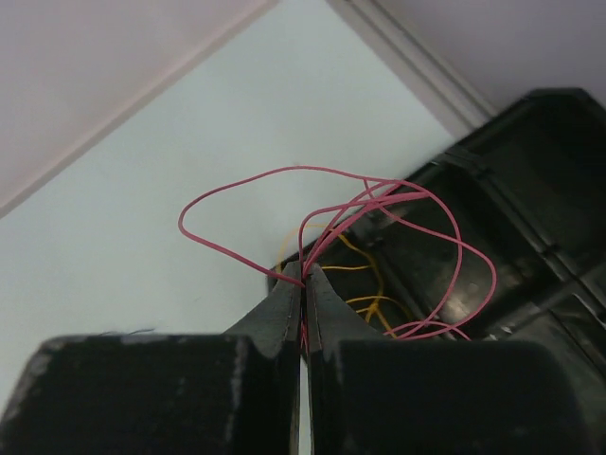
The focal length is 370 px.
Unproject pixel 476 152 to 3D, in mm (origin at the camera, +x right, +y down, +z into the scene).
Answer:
(185, -85, 401)

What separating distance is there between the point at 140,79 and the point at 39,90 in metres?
0.131

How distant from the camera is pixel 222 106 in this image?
526 mm

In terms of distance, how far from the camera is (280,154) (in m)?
0.487

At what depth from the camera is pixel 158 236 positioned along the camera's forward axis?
0.506m

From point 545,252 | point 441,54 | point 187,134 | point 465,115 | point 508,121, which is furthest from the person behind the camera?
point 187,134

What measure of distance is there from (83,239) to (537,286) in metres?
0.575

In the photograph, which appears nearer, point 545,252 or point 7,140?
point 545,252

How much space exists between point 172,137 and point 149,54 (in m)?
0.123

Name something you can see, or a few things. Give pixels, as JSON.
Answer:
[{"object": "looping pink-red cable", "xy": [303, 169]}, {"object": "yellow cable", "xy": [365, 267]}]

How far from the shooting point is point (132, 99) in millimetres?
568

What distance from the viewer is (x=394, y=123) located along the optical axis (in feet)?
1.507

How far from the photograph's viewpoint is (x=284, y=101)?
504mm

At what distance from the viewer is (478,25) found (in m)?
0.404

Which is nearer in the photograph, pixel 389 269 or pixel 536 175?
pixel 389 269

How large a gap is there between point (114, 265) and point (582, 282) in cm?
54.0

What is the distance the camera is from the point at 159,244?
1.650 feet

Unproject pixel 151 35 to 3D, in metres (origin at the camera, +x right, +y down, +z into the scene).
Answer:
(-0.216, -0.268, 0.506)
